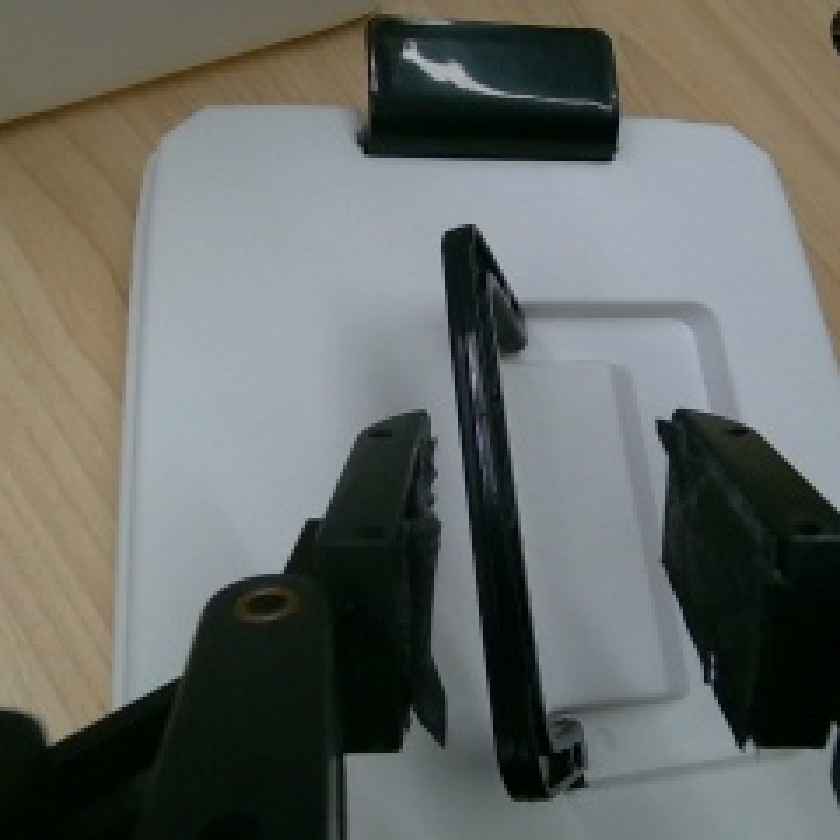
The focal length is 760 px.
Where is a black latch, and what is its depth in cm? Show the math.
Position in the image: (491, 89)
Edge pixels: (370, 85), (619, 93)
Size in pixels = √((619 − 370)² + (93 − 85)²) = 249 px
Physical size ≈ 6.6 cm
Depth = focal length × physical size / size in pixels = 760 × 6.6 / 249 = 20.1 cm
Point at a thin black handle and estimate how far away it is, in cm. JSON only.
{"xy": [481, 435], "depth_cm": 11.3}
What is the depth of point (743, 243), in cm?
21.0
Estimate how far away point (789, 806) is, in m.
0.161
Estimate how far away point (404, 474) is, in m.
0.089
